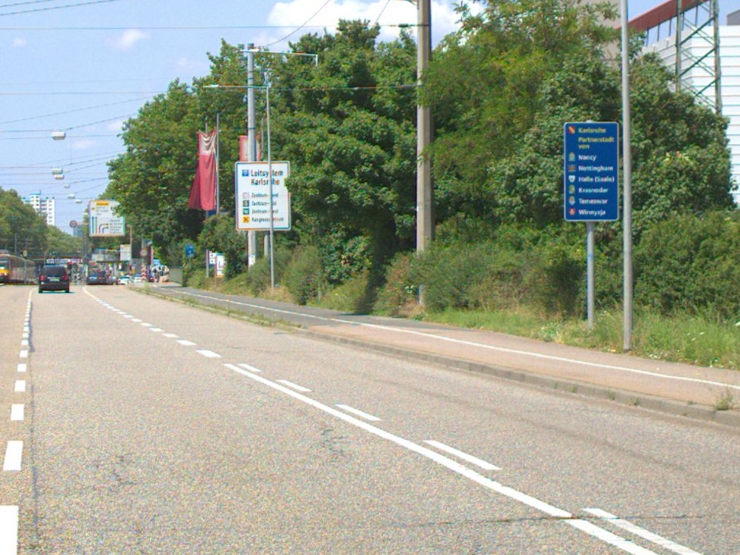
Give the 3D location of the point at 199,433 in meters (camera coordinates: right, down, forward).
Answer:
(-1.51, 1.38, 22.46)

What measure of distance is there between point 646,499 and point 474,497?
109 cm

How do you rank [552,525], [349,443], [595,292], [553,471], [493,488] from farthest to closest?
[595,292]
[349,443]
[553,471]
[493,488]
[552,525]

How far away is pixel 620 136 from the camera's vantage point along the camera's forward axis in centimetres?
4717

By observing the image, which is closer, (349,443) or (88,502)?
(88,502)

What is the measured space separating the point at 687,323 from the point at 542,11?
969 inches

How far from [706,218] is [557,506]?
32.2 meters

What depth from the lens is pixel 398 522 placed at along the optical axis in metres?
14.7

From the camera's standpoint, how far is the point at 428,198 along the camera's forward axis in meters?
68.7

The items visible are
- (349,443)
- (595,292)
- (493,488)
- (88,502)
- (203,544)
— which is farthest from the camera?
(595,292)

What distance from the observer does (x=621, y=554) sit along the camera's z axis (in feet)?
43.2

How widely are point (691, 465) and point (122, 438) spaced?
17.4 ft

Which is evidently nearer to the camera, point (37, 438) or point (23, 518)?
point (23, 518)

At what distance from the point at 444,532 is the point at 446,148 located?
48.2 m

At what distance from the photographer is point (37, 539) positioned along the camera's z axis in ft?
45.3

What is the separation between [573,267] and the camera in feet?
178

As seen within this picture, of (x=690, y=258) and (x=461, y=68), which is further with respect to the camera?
(x=461, y=68)

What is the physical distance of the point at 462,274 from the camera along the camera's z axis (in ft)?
199

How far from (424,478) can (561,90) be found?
4452cm

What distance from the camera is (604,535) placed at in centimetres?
1414

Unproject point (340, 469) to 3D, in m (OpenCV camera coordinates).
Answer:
(-0.22, 1.40, 18.61)

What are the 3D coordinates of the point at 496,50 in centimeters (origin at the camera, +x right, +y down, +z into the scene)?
(314, -560, 6306)

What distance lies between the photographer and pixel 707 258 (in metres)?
46.6
